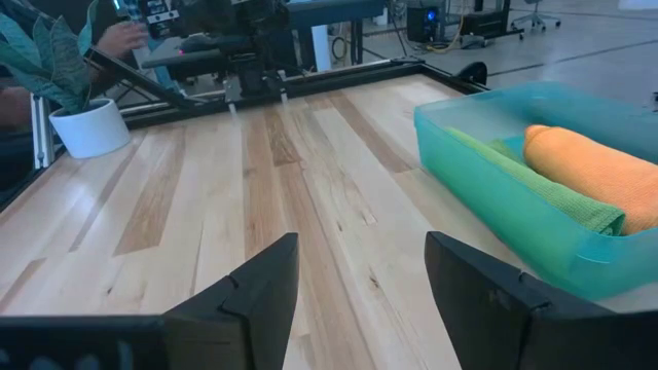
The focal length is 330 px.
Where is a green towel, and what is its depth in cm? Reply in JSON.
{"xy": [599, 216], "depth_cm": 22.8}
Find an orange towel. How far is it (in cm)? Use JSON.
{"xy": [611, 176], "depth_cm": 28.0}
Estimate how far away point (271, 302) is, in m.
0.073
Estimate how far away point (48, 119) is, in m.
0.577
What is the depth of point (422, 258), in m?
0.282
